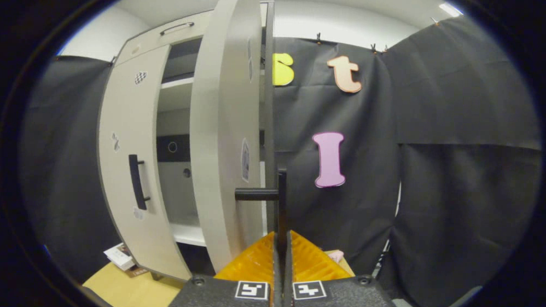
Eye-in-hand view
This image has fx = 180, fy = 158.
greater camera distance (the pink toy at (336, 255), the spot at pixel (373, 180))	The spot at pixel (373, 180)
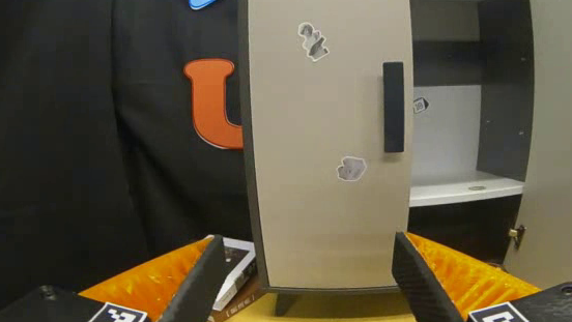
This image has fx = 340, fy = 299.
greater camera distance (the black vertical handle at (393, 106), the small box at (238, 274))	The small box
